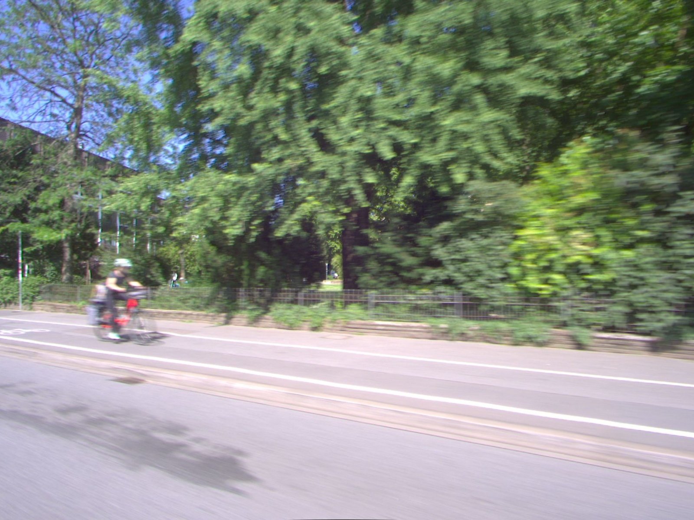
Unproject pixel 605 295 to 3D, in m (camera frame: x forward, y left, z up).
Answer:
(7.86, -4.73, -0.63)

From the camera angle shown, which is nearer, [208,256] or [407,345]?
[407,345]

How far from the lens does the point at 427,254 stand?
9.84m

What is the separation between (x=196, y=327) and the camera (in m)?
11.3

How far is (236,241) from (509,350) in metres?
7.94

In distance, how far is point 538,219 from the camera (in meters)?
8.89

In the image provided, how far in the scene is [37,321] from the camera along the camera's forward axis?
12.8 meters

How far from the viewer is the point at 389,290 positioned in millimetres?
10155

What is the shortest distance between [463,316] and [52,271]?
33.1 metres

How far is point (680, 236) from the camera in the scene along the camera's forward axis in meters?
7.15

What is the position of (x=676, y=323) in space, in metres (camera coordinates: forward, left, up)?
(7.17, -5.50, -1.02)

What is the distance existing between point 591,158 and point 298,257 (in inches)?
281

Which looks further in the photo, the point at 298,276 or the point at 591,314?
the point at 298,276

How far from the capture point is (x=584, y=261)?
7.90m

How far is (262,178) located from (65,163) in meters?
13.3

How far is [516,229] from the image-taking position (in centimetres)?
934

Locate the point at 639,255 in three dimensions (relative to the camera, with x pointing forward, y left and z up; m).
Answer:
(7.51, -5.11, 0.08)

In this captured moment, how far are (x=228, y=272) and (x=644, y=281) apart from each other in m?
10.2

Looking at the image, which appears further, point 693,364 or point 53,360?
point 53,360

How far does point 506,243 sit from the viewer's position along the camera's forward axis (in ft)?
28.6

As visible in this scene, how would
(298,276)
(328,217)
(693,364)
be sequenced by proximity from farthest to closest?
(298,276) → (328,217) → (693,364)

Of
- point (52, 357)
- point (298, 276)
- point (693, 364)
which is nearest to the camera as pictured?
point (693, 364)

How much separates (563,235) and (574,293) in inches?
42.4
